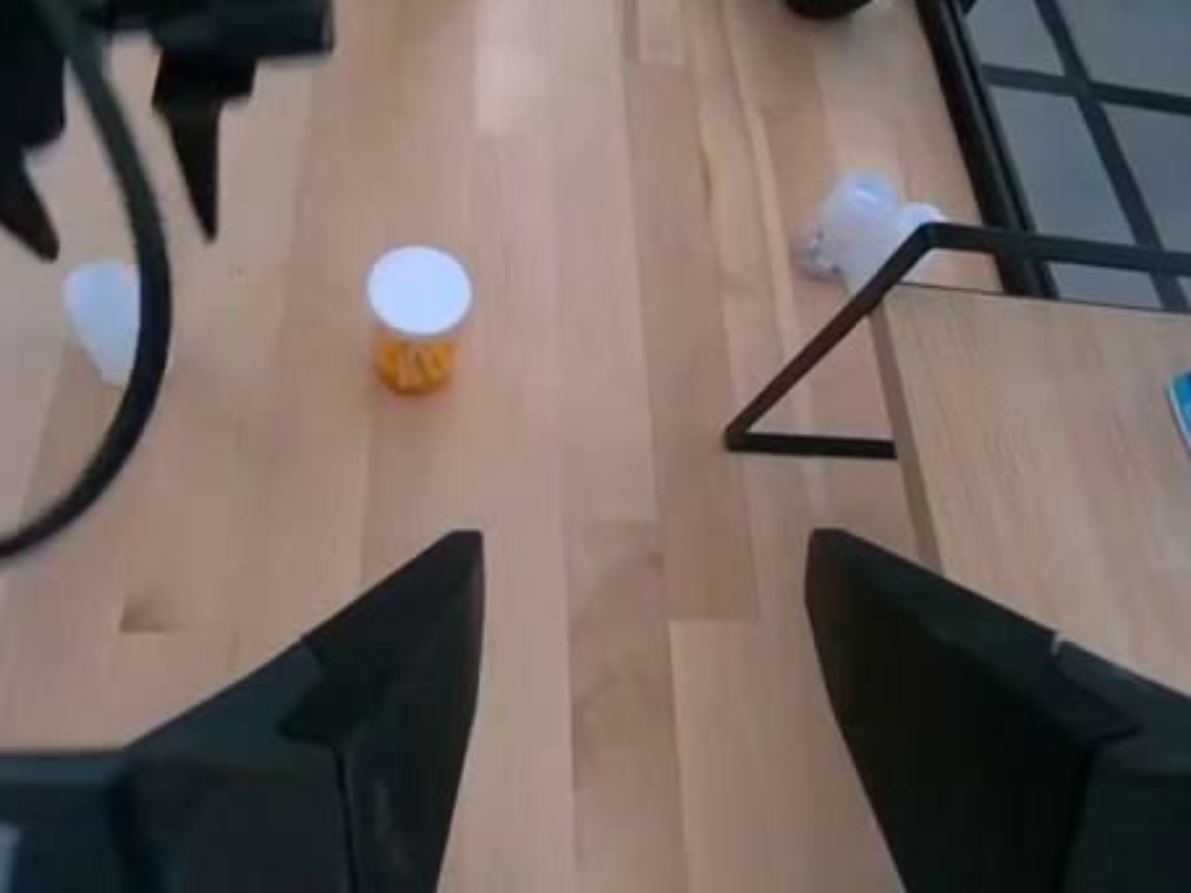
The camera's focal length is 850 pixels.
(1) How wide do my fingers need to spread to hold the white cap @ (420, 294) in m? Number only.
Solution: 0.044
